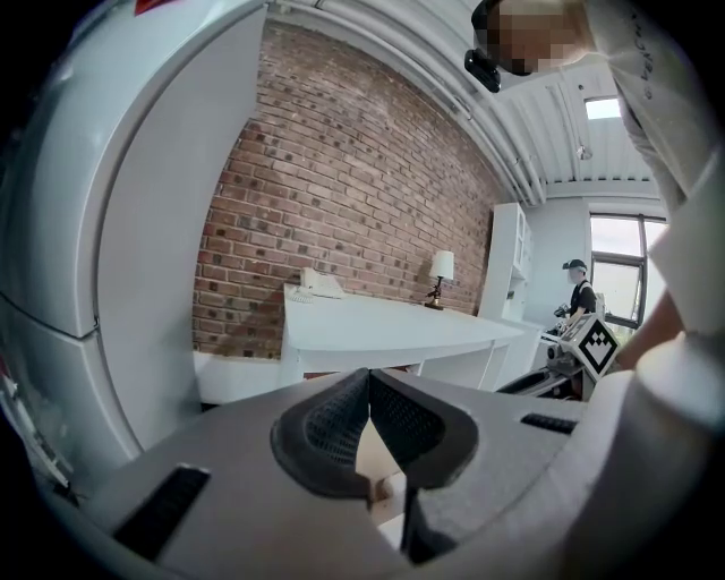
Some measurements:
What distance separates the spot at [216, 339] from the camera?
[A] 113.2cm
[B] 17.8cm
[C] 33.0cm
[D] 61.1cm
D
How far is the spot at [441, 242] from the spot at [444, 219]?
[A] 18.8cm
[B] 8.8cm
A
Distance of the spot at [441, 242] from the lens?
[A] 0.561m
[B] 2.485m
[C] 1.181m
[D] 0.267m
C
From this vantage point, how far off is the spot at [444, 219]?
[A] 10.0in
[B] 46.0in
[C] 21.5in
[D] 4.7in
B
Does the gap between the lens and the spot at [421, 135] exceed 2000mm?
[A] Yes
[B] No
B
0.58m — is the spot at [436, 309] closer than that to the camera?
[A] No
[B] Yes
A
